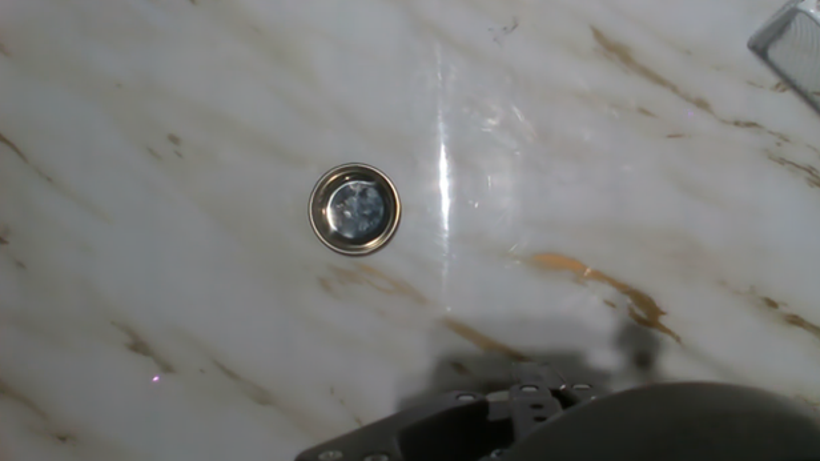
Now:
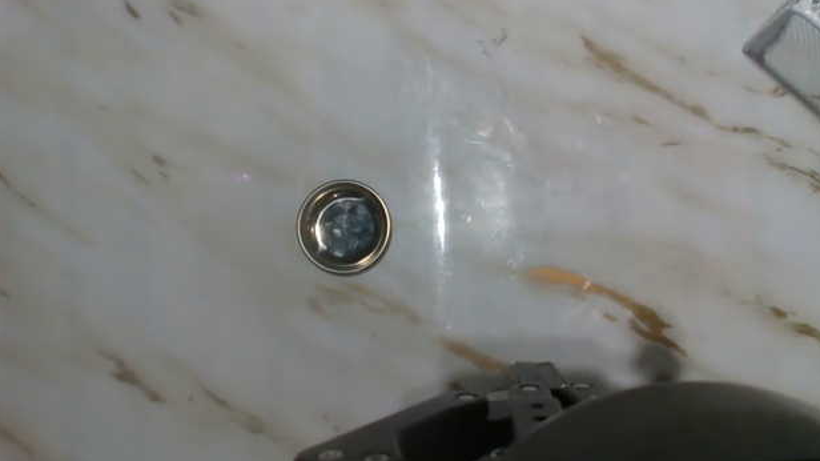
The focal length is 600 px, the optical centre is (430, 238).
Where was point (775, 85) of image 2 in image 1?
[777, 81]
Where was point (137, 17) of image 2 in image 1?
[155, 0]
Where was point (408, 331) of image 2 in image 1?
[413, 311]
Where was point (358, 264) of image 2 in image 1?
[368, 246]
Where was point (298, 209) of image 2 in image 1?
[310, 191]
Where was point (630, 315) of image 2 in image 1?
[628, 301]
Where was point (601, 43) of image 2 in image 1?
[609, 35]
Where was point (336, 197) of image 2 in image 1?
[347, 180]
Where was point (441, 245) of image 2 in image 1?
[447, 229]
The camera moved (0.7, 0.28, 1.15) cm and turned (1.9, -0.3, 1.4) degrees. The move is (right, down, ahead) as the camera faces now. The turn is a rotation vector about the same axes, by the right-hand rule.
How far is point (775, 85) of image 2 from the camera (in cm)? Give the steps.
In image 1: (777, 81)
Lens distortion: small
Without the rotation = (777, 81) rotated by (-1.9, 0.3, -1.4) degrees = (775, 93)
Disparity in y = 93 − 85 = 8 px, too small to triangulate
Depth by eye ≈ 39.0 cm
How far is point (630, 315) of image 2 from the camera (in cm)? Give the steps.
In image 1: (628, 301)
Lens distortion: small
Without the rotation = (628, 301) rotated by (-1.9, 0.3, -1.4) degrees = (634, 316)
Disparity in x = 634 − 630 = 4 px, too small to triangulate
Depth by eye ≈ 38.6 cm
